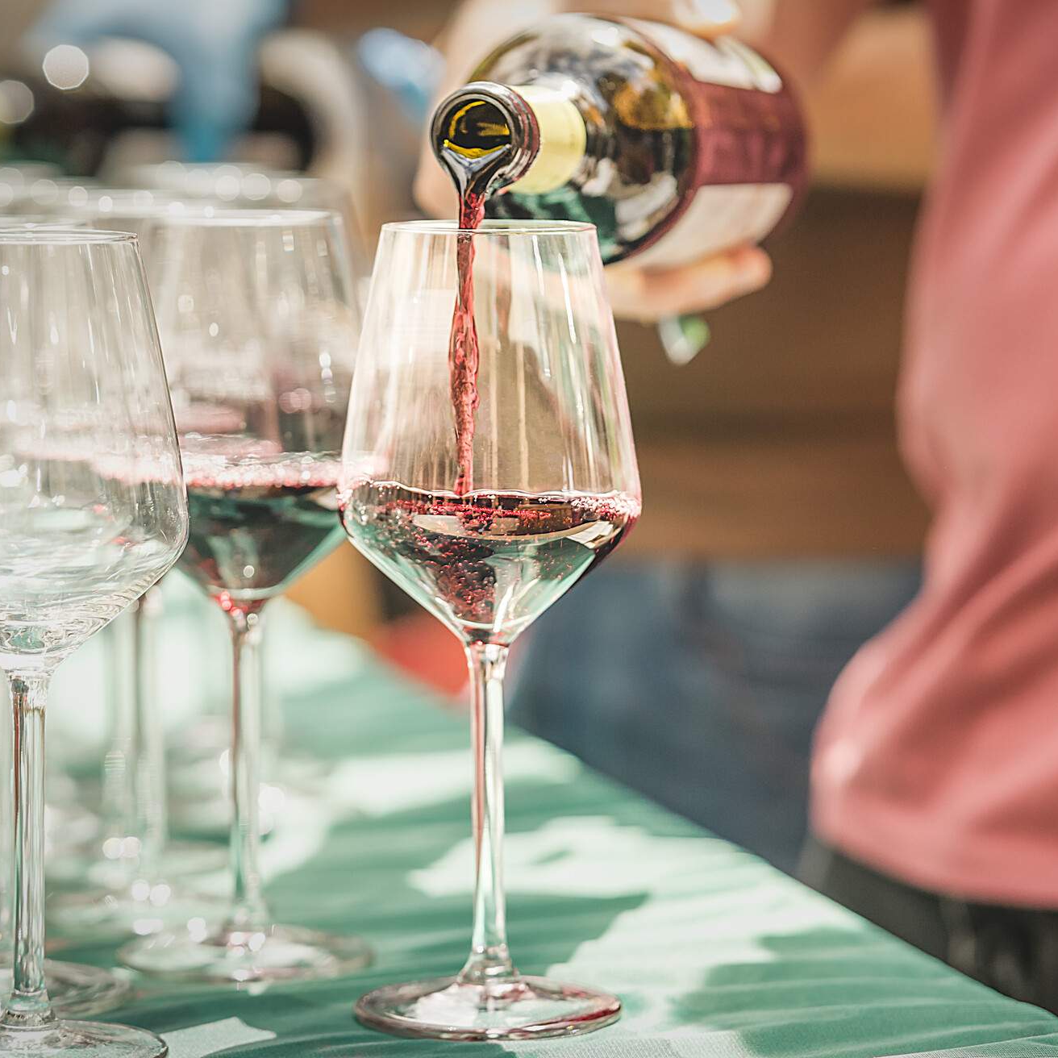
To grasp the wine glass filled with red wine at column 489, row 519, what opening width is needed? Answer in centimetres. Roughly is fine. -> 8 cm
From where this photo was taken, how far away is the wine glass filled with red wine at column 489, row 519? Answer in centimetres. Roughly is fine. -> 73 cm
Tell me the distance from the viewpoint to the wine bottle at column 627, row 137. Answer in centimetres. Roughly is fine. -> 90 cm
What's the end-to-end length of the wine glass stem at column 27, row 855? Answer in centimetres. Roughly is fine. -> 9 cm
